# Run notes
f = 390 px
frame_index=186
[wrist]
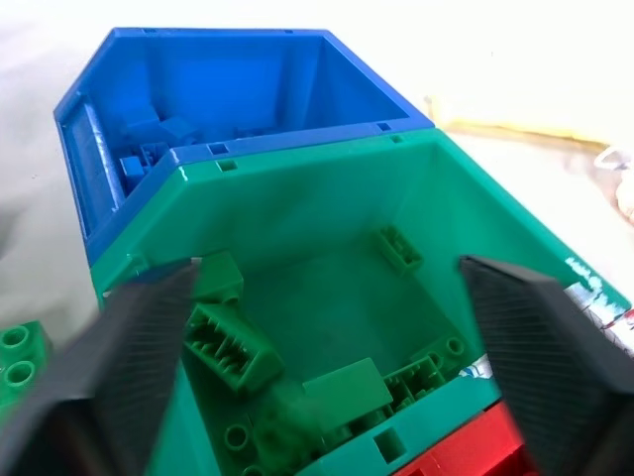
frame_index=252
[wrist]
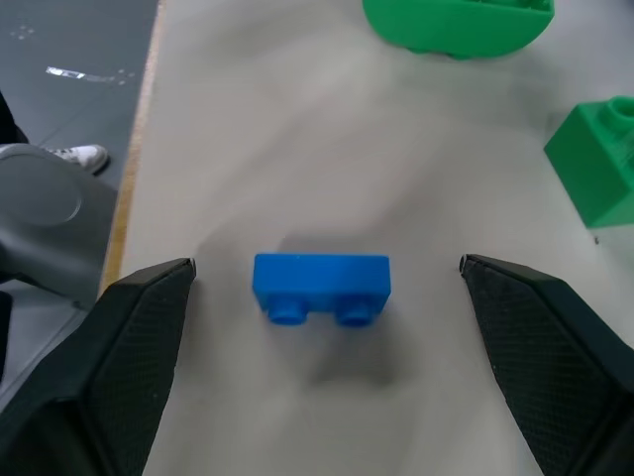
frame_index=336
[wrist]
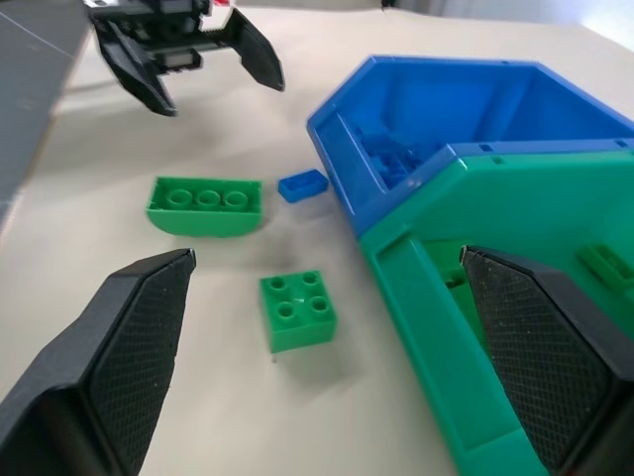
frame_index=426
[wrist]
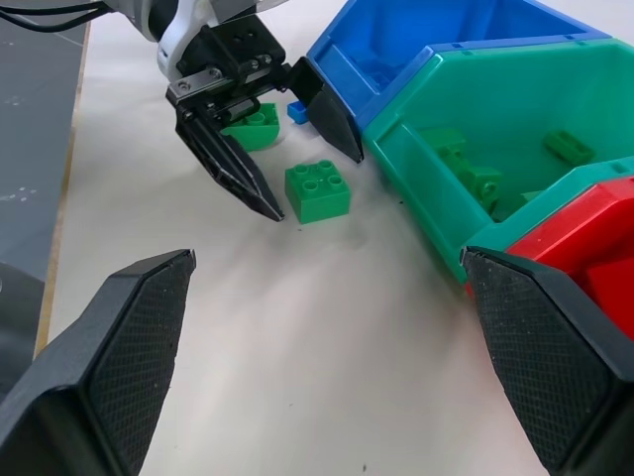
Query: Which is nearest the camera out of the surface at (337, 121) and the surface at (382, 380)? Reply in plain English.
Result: The surface at (382, 380) is closest.
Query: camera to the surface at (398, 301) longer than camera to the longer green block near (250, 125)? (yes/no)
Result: No.
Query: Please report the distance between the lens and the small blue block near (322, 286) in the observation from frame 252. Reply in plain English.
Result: Roughly 9 cm.
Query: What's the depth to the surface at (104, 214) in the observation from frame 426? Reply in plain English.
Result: It's 23 cm away.
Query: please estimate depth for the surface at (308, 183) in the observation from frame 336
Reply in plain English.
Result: 26 cm from the camera.
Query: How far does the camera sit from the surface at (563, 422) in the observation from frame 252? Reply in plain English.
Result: Depth: 7 cm.
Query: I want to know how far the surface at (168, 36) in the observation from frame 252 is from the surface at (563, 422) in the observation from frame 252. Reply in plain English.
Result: They're about 16 cm apart.
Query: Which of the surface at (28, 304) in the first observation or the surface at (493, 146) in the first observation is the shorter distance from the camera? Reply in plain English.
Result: The surface at (28, 304) in the first observation, by the look of it.
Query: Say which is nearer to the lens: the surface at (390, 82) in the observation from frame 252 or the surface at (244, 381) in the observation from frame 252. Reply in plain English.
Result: The surface at (244, 381) in the observation from frame 252 is nearer.
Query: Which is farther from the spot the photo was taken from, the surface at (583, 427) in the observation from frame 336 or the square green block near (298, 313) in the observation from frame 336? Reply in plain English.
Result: The square green block near (298, 313) in the observation from frame 336 is farther.
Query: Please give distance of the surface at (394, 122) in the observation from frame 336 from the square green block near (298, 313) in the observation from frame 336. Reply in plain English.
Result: The distance is about 17 cm.
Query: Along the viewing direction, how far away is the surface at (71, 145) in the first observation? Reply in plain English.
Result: The camera is 21 cm from the surface at (71, 145) in the first observation.
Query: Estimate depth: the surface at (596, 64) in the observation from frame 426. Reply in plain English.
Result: 26 cm, roughly.
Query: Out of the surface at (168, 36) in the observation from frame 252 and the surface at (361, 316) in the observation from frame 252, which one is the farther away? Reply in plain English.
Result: The farther one is the surface at (168, 36) in the observation from frame 252.
